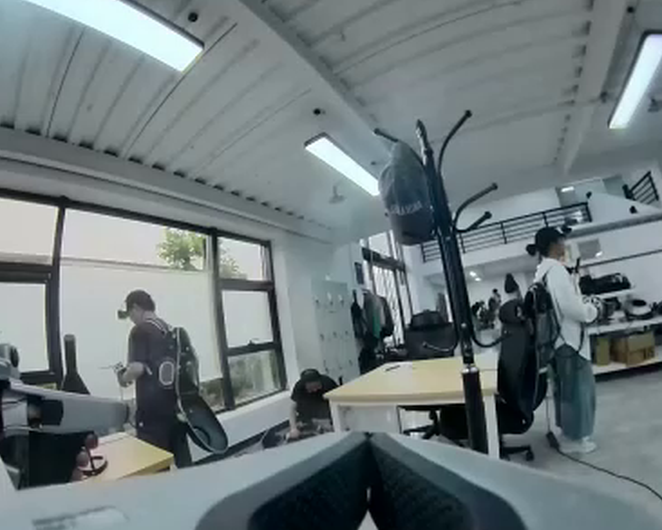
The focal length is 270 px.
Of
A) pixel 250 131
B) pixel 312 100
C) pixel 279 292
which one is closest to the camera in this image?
pixel 312 100

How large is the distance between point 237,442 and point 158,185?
106.69 inches

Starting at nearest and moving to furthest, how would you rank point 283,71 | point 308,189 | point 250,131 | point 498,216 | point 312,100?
1. point 283,71
2. point 312,100
3. point 250,131
4. point 308,189
5. point 498,216

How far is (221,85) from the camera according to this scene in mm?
1733

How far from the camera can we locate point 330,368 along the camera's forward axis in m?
3.34

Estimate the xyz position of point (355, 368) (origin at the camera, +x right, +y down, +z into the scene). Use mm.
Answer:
(336, 1510, 3780)

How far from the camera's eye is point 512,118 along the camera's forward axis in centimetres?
205.7

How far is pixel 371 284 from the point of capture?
4.97 metres

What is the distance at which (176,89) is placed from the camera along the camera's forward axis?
1673 mm

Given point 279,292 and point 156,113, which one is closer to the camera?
point 156,113

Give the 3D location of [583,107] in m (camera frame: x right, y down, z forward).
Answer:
(2.159, -1.517, 1.672)

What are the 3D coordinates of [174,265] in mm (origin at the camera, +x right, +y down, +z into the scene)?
(-1712, -30, 2850)

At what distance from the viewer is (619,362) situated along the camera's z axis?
71.84 inches

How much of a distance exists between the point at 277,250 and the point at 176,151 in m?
1.86

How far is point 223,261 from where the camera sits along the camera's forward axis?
3.31 m

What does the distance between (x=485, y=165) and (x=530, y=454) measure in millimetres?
3103

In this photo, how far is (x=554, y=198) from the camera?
4252mm

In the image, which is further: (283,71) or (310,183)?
(310,183)

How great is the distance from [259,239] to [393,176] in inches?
133.62

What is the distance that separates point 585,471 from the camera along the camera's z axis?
0.90 metres

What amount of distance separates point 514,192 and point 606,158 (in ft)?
4.40

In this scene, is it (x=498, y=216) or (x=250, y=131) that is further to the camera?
(x=498, y=216)

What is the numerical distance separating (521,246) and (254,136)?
15.311ft
